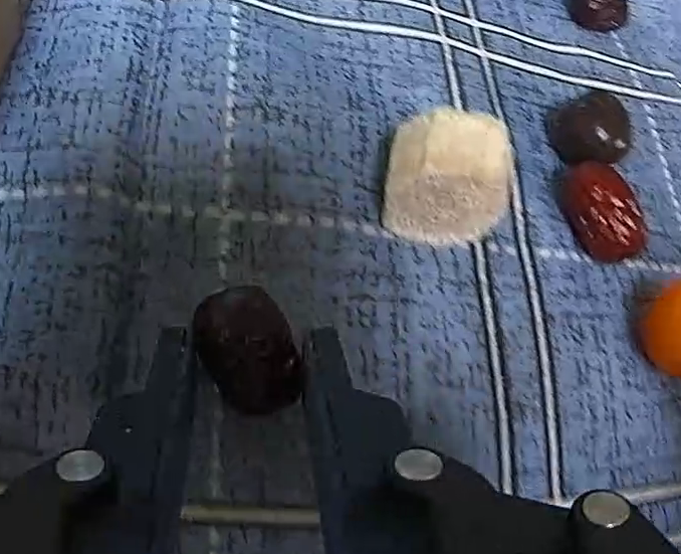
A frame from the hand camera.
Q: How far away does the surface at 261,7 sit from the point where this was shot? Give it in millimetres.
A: 174mm
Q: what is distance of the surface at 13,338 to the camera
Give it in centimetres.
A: 12.1cm
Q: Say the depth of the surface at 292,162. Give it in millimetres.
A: 157mm
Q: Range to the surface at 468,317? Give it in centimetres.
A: 15.7cm
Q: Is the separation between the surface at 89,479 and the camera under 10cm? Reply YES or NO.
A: YES
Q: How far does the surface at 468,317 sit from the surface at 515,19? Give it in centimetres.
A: 12.2cm
